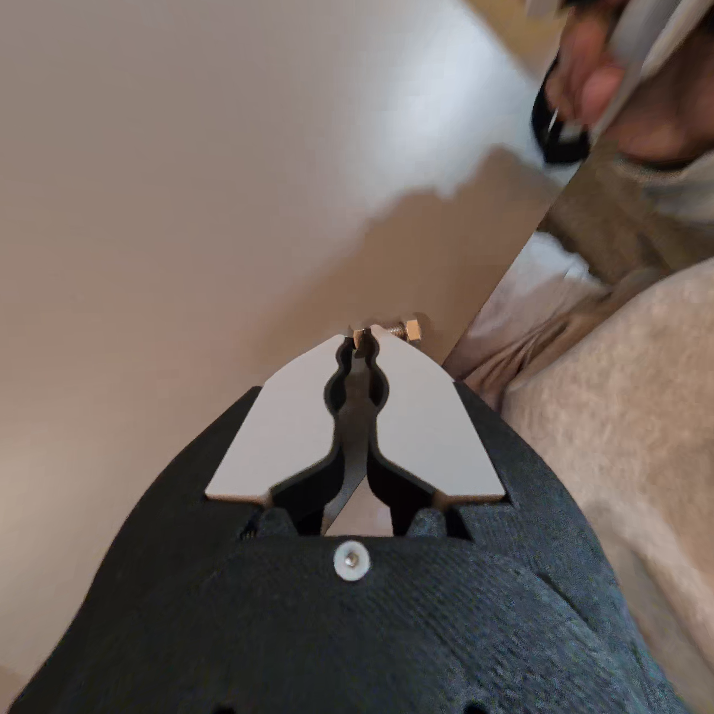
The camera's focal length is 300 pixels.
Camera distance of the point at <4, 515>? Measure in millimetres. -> 117
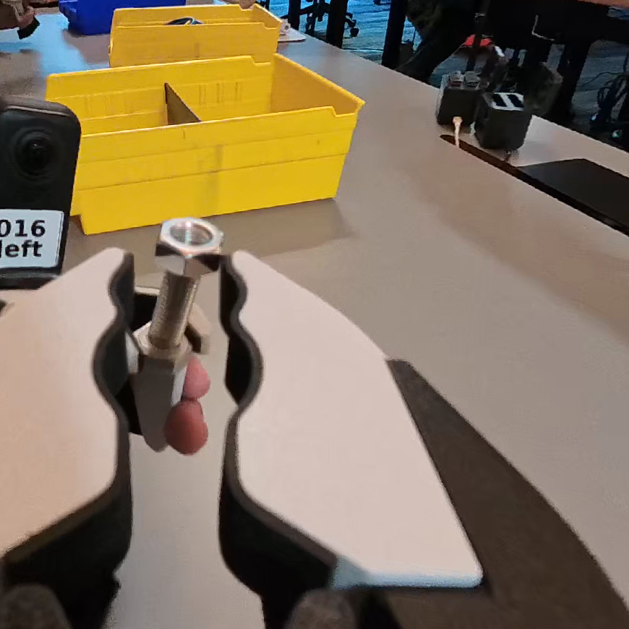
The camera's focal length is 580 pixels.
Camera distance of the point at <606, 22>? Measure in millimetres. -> 2093
